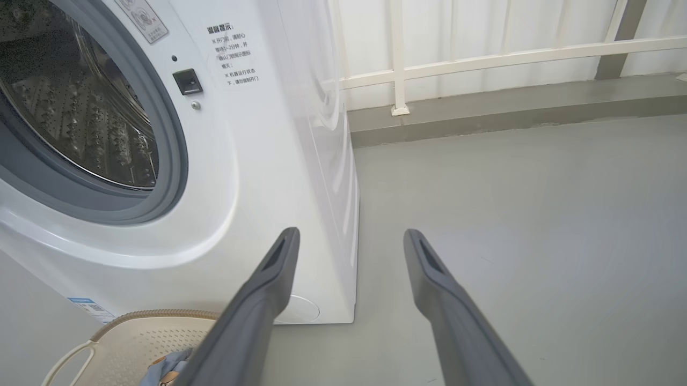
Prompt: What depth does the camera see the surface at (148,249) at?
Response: 405 millimeters.

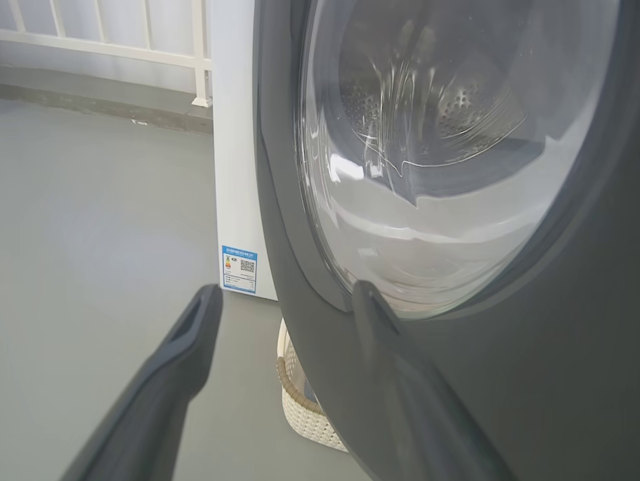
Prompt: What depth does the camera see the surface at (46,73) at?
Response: 1202 millimeters.

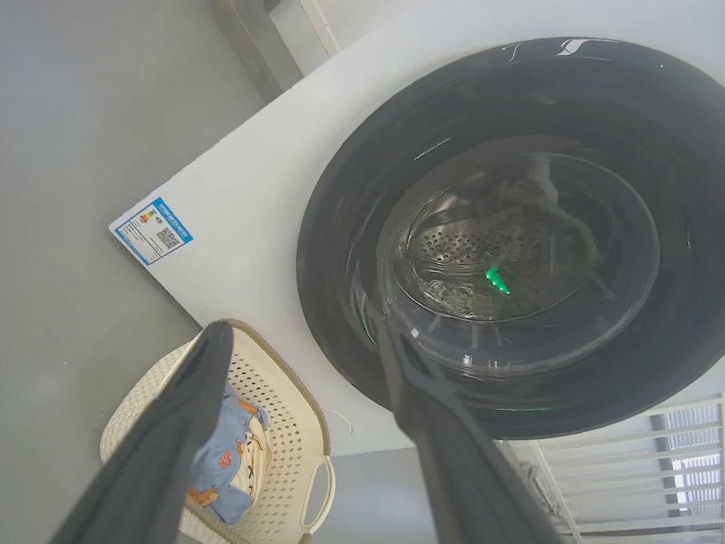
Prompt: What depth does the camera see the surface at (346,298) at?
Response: 445 millimeters.

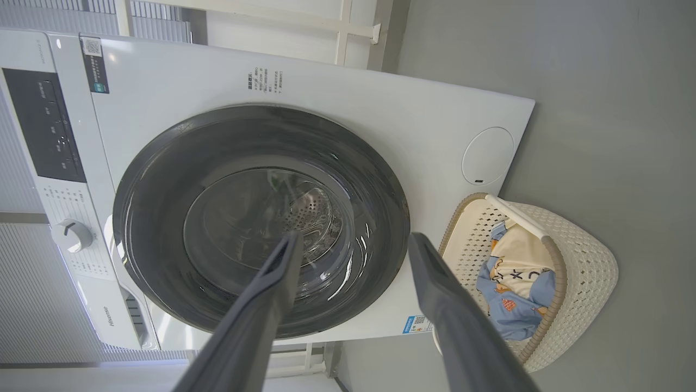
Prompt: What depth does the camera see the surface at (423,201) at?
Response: 494 millimeters.

